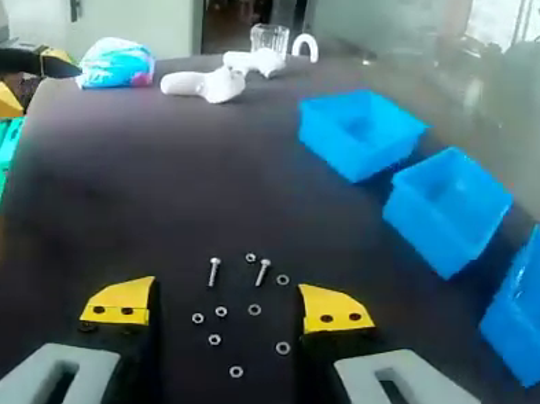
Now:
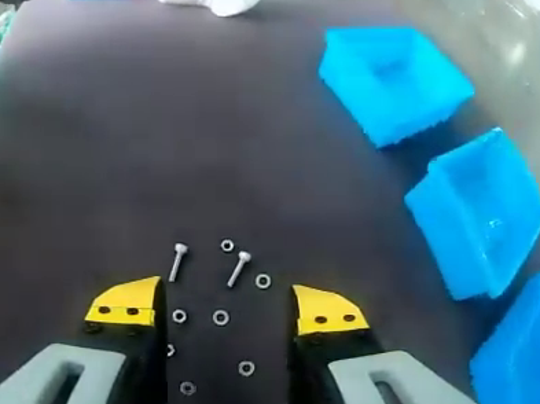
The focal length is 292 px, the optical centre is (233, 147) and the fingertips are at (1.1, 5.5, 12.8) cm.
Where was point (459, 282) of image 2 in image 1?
[443, 262]
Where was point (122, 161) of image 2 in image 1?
[154, 210]
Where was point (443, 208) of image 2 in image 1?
[412, 208]
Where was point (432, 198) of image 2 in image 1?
[401, 203]
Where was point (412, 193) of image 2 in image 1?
[386, 206]
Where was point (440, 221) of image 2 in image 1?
[412, 220]
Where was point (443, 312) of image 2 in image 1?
[440, 296]
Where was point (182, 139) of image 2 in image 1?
[199, 192]
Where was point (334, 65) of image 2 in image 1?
[309, 128]
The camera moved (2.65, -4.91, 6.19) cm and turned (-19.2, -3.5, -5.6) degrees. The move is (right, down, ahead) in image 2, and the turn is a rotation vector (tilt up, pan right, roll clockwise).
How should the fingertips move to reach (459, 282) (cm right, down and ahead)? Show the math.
Match in image 1: (443, 262)
Lens distortion: significant, but it mostly cancels in the depth
Without the rotation = (443, 262) rotated by (19.2, 3.5, 5.6) degrees = (445, 181)
Disparity in y = 181 - 282 = -101 px
Pixels from centre = 181 - 147 = 34 px
Depth = (focal length * move down - pixels from centre * move ahead) / disparity = (292 * (-4.91) - 34 * 6.19) / (-101) = (-1433.72 - 210.46) / (-101) = -1644.18 / (-101) = 16.3 cm
Right of the camera: about 18.2 cm
Down from the camera: about 10.9 cm
From the fingertips = (right, down, depth) - fingertips = (18.2, 10.9, 16.3) - (1.1, 5.5, 12.8) = (17.1, 5.4, 3.5) cm
Would the fingertips close on that exact spot? no
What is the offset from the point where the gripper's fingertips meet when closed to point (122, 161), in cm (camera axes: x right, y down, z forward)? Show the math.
Match in image 1: (154, 210)
Lens distortion: small
Without the rotation = (154, 210) rotated by (19.2, 3.5, 5.6) degrees = (173, 104)
Disparity in y = 104 - 161 = -57 px
Pixels from centre = 104 - 147 = -43 px
Depth = (focal length * move down - pixels from centre * move ahead) / disparity = (292 * (-4.91) - (-43) * 6.19) / (-57) = (-1433.72 - (-266.17)) / (-57) = -1167.55 / (-57) = 20.5 cm
Right of the camera: about -8.1 cm
Down from the camera: about 1.0 cm
From the fingertips = (right, down, depth) - fingertips = (-8.1, 1.0, 20.5) - (1.1, 5.5, 12.8) = (-9.2, -4.5, 7.7) cm
Would the fingertips close on that exact spot? no
